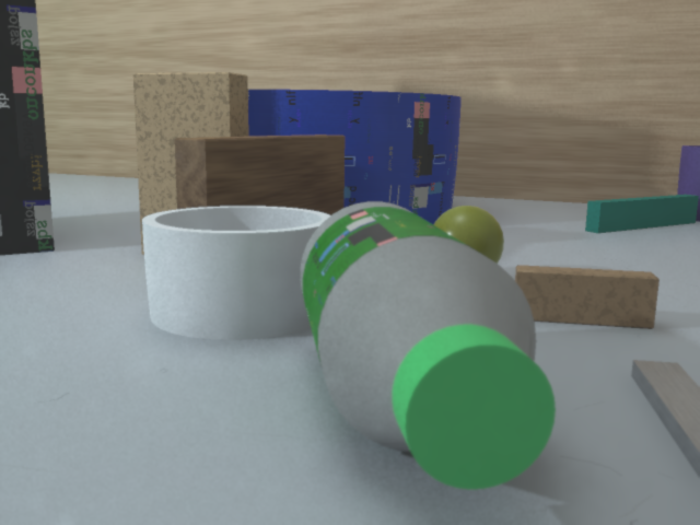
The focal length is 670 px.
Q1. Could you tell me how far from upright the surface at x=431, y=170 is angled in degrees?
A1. Approximately 2°.

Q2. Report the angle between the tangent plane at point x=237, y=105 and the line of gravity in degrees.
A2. Approximately 0°.

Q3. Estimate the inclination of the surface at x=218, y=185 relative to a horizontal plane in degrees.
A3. Approximately 90°.

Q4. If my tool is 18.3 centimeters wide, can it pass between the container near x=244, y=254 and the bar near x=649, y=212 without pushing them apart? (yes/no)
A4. Yes.

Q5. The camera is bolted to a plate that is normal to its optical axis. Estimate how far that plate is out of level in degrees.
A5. Approximately 78°.

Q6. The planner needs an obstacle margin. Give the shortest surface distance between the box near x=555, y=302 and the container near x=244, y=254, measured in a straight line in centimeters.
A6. Approximately 7.9 centimeters.

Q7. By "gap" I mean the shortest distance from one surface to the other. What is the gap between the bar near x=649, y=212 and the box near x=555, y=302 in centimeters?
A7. Approximately 24.8 centimeters.

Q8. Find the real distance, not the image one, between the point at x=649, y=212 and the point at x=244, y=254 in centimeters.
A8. Approximately 41.7 centimeters.

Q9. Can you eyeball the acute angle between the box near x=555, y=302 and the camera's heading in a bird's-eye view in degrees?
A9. Approximately 80°.

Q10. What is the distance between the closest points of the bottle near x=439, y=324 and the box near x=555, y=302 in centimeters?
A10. Approximately 4.7 centimeters.

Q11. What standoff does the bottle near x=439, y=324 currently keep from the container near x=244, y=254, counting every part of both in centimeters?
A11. Approximately 1.3 centimeters.

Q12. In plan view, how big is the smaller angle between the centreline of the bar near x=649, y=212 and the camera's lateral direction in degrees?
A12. Approximately 31°.

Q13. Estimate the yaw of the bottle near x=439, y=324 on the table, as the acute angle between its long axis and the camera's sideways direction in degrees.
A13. Approximately 82°.

